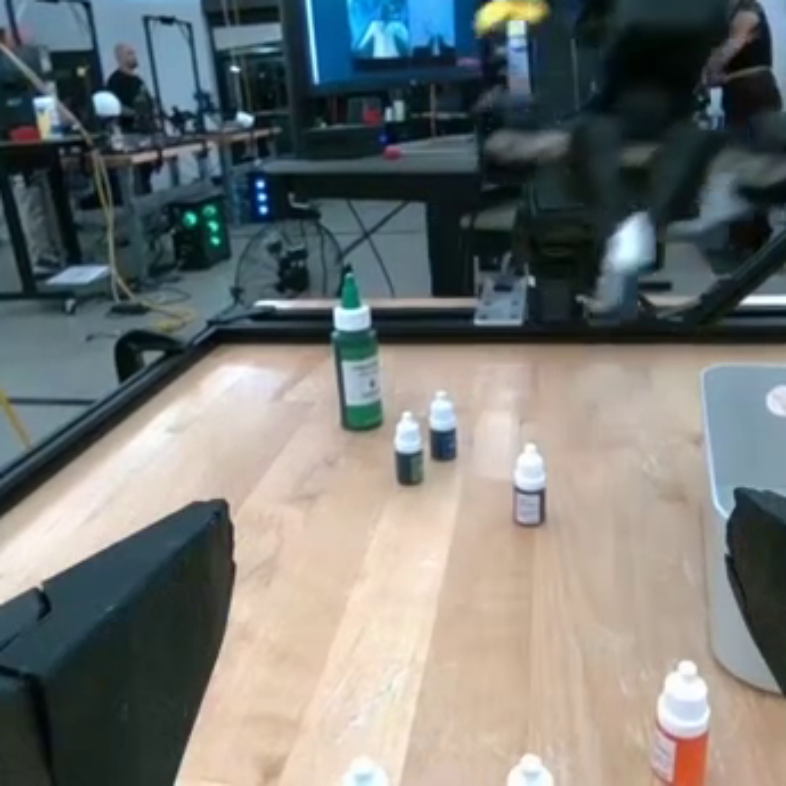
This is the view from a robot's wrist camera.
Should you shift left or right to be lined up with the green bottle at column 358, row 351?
Left
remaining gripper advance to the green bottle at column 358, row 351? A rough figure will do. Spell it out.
Forty-three centimetres
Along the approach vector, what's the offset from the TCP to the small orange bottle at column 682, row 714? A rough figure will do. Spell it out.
Eleven centimetres
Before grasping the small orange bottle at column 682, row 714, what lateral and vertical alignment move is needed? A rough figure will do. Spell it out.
Right by nine centimetres, down by fourteen centimetres
